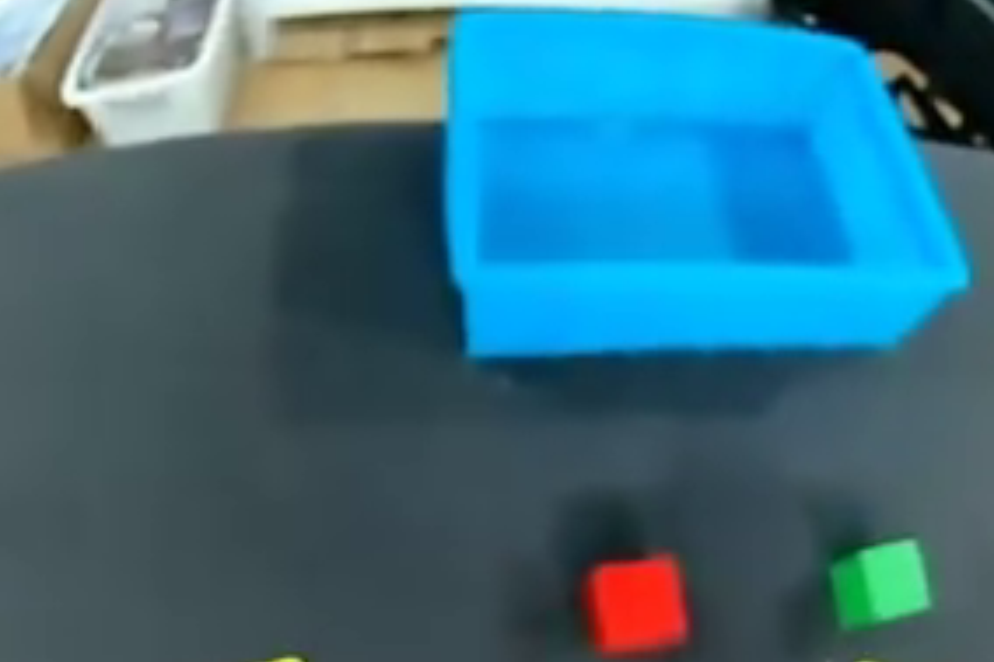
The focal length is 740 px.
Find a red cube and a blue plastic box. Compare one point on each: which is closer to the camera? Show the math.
Red cube: pixel (642, 607), depth ≈ 26.3 cm
Blue plastic box: pixel (705, 295), depth ≈ 29.7 cm
Comparison: 26.3 < 29.7
Answer: red cube
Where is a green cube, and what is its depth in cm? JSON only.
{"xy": [880, 583], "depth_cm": 28.0}
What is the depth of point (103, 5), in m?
1.136
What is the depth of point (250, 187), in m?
0.352
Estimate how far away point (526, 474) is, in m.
0.308
